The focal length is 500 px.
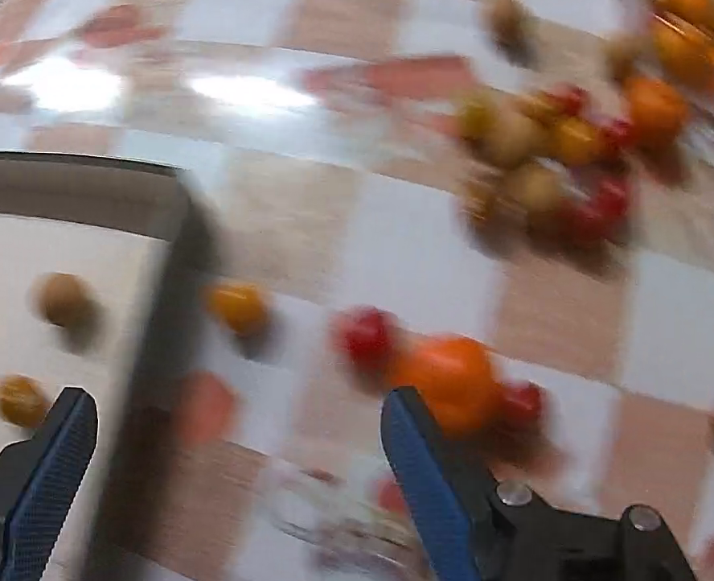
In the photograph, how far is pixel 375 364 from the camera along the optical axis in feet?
0.60

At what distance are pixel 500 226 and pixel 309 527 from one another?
0.14 meters

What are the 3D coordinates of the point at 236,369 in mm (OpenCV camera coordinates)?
(-48, 32, 194)

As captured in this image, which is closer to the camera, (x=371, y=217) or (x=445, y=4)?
(x=371, y=217)

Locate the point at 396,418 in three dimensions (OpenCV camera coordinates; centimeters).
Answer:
(1.0, 3.0, 11.5)

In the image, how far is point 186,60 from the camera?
0.24 meters

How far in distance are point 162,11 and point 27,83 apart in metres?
0.10

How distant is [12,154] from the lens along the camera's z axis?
0.19 m

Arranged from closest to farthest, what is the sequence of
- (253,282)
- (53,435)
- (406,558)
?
(53,435)
(406,558)
(253,282)

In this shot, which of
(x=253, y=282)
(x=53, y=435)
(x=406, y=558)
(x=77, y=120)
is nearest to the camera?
(x=53, y=435)

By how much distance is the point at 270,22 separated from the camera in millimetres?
243

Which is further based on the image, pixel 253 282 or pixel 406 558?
pixel 253 282

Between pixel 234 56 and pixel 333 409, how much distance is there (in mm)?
185

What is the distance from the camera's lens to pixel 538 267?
201mm

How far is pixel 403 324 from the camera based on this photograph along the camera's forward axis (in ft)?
0.65

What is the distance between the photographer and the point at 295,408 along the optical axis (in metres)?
0.19

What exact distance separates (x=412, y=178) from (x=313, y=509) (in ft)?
0.47

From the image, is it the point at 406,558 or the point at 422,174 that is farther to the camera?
the point at 422,174

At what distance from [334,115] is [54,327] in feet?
0.55

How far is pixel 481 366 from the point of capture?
6.36 inches

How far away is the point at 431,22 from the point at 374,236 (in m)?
0.13

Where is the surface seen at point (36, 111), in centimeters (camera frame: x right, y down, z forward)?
(-18.7, -10.9, 23.6)

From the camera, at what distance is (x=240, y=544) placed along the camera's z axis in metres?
0.17
